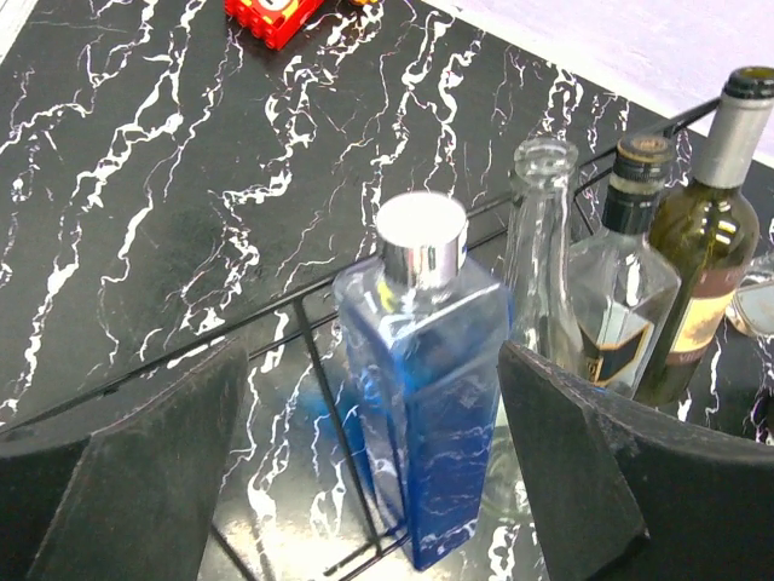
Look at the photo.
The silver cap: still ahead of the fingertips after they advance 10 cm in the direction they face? no
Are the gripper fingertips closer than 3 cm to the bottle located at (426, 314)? no
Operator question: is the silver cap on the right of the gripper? yes
